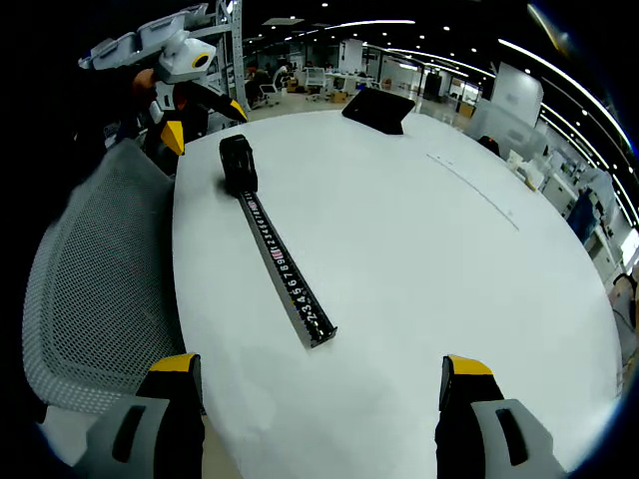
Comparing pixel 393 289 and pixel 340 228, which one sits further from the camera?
pixel 340 228

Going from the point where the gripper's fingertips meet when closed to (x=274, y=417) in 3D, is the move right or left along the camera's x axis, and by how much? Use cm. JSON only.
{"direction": "left", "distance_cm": 4.2}

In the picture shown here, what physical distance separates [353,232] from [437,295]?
125 mm

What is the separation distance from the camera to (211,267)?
0.215 m

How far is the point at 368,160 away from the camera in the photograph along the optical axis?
372mm

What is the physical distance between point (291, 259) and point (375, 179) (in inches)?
8.34

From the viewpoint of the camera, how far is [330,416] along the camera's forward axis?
13.3cm

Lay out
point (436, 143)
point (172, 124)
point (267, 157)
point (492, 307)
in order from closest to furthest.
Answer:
1. point (172, 124)
2. point (492, 307)
3. point (267, 157)
4. point (436, 143)

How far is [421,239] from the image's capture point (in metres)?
0.252

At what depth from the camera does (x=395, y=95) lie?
0.481 m

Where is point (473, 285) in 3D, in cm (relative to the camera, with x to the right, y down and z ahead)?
(18.9, 4.1, 21.1)

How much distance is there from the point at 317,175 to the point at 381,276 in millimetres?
203

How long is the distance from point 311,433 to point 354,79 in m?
4.539

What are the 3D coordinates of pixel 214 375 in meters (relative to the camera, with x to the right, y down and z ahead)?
(-0.094, 0.108, 0.146)

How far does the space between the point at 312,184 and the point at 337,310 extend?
7.95 inches

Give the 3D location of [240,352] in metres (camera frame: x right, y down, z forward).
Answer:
(-0.072, 0.088, 0.162)

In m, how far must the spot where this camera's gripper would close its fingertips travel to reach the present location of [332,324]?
0.059

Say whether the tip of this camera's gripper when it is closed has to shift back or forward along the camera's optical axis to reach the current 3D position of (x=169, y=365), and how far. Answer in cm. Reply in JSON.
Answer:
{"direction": "back", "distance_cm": 4.7}

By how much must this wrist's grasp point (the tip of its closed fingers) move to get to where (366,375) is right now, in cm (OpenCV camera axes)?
(3.4, 4.3, 3.0)

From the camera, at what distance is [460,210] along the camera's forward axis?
0.298 meters

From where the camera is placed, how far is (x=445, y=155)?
0.436 m

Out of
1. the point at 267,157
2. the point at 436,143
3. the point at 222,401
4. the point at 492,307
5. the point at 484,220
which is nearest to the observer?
the point at 222,401

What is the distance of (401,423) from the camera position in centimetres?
12.6

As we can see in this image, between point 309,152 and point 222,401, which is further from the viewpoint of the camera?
point 309,152

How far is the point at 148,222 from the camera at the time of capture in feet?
0.796

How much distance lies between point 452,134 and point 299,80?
14.076 ft

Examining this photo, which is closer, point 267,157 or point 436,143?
point 267,157
